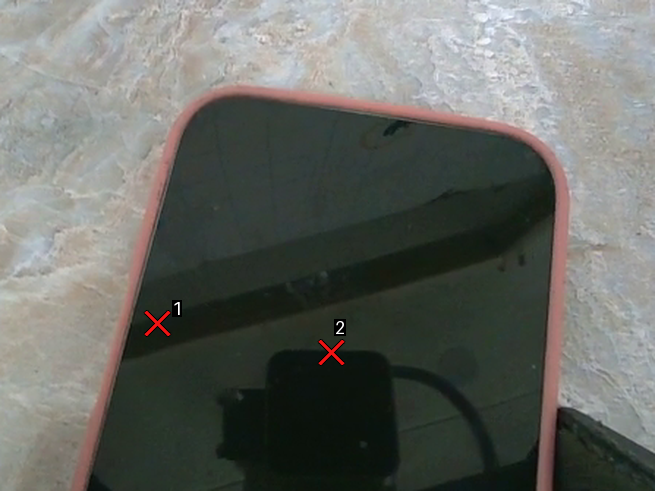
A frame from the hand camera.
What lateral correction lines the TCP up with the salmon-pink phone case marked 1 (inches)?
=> left: 0.8
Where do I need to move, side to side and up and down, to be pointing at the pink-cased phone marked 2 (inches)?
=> right: 0.4 and up: 0.5
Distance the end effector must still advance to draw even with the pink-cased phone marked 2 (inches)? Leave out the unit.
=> 0.3
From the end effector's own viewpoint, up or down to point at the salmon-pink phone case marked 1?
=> up
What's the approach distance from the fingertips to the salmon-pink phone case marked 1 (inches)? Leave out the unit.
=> 0.6
